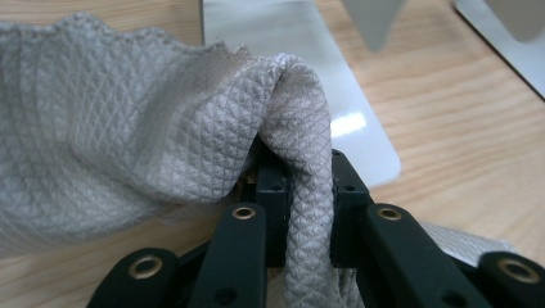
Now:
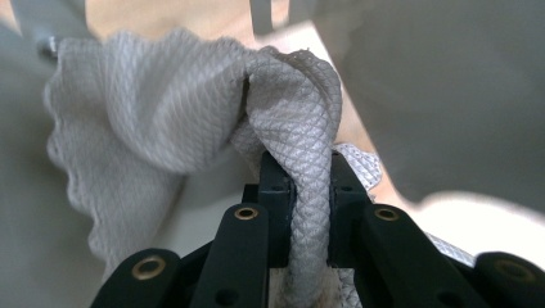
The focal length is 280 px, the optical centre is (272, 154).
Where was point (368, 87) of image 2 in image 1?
[352, 27]
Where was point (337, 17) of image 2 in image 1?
out of view
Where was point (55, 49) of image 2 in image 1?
out of view
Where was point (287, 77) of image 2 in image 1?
moved
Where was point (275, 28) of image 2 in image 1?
out of view
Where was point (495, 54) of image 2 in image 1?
[432, 25]
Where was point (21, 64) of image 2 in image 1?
out of view
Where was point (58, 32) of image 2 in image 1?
out of view
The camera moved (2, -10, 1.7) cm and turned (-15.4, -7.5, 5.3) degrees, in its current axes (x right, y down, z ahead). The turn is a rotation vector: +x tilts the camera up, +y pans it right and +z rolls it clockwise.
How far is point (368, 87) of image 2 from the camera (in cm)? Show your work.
Same point in image 1: (352, 27)
Lens distortion: small
With the camera's turn undone = (352, 27) rotated by (15.4, 7.5, -5.3) degrees = (395, -101)
Parallax in y = -101 − 87 = -188 px
Pixels from centre = -101 − 154 = -255 px
Depth = (focal length × move down − pixels from centre × move ahead) ÷ parallax = (280 × (-10) − (-255) × 1.7) ÷ (-188) = (-2800 − (-433.5)) ÷ (-188) = -2366.5 ÷ (-188) = 12.6 cm
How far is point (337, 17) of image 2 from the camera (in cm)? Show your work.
Same point in image 1: out of view, so can't triangulate
Depth by eye ≈ 13.1 cm
